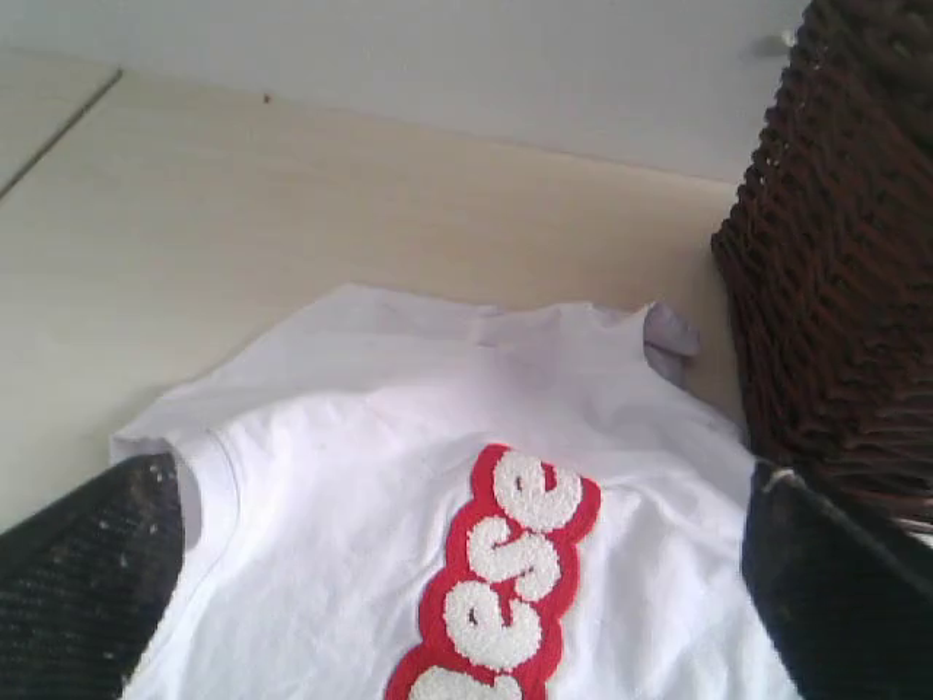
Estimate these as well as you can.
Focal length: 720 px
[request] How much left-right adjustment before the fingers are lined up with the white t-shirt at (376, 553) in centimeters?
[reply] left: 4.4 cm
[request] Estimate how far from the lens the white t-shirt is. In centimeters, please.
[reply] 35.1 cm
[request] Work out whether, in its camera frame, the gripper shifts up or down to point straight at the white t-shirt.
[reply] down
